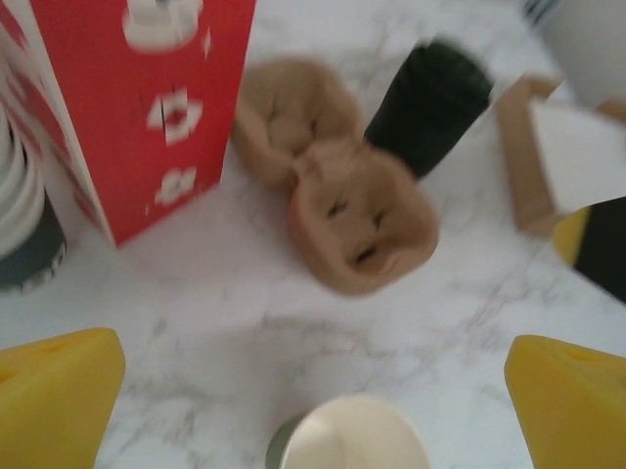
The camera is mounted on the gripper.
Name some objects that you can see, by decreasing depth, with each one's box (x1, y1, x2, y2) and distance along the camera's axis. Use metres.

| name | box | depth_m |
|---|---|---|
| brown cardboard box | [496, 75, 626, 237] | 0.425 |
| cardboard cup carrier | [232, 58, 439, 295] | 0.340 |
| stack of cups | [366, 38, 493, 178] | 0.336 |
| stack of cups | [0, 110, 67, 293] | 0.223 |
| black and yellow object | [553, 197, 626, 302] | 0.197 |
| red box | [0, 0, 254, 244] | 0.197 |

